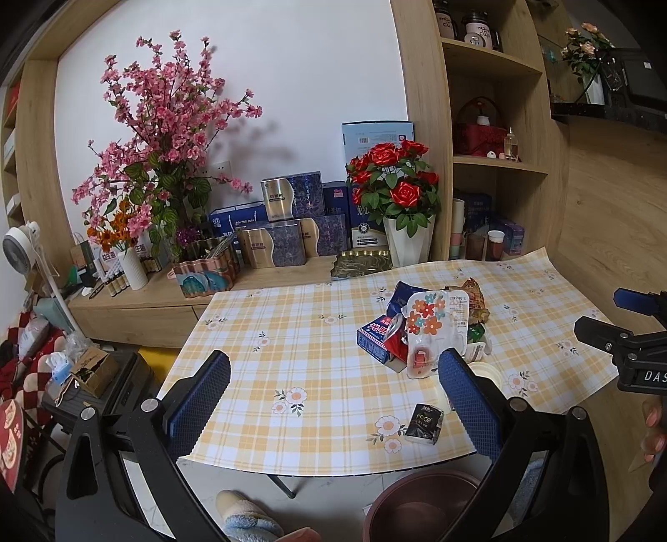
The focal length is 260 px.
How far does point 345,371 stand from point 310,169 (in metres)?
0.81

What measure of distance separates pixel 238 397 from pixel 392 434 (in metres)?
0.29

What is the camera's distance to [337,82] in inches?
31.58

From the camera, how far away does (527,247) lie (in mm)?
797

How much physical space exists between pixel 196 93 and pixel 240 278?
82.0cm

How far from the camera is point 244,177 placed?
39.35 inches

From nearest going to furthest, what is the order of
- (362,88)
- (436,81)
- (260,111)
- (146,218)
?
(436,81) → (146,218) → (260,111) → (362,88)

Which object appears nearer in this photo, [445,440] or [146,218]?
[445,440]

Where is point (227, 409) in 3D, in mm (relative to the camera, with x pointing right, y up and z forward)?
(-193, -245, 404)

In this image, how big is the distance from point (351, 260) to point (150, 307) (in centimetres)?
83.4

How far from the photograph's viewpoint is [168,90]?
60.1 centimetres

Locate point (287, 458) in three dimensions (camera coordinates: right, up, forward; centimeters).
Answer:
(-6.9, -27.9, 31.9)

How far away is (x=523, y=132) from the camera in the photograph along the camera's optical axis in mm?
646

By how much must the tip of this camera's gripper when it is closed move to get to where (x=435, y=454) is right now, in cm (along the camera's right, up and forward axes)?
(15.7, -23.2, 16.5)

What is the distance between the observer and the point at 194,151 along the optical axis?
0.55 metres

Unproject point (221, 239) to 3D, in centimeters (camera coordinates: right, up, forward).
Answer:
(-42.8, 14.6, 93.2)

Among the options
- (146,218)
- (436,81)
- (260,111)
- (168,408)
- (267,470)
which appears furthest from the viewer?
(260,111)

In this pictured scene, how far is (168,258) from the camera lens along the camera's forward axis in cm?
113.3

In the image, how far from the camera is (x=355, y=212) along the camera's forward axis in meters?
0.97

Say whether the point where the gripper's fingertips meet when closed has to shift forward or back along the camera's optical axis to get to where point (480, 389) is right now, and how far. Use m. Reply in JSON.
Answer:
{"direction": "back", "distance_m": 0.055}

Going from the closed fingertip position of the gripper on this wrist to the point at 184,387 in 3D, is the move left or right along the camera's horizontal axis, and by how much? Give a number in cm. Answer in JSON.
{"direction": "left", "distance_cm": 5.4}

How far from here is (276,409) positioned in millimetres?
405

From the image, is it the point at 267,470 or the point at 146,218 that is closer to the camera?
the point at 267,470

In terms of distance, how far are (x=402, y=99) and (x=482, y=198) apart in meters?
0.54

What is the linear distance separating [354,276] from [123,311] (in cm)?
103.0

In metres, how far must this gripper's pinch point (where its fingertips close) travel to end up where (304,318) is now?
0.51
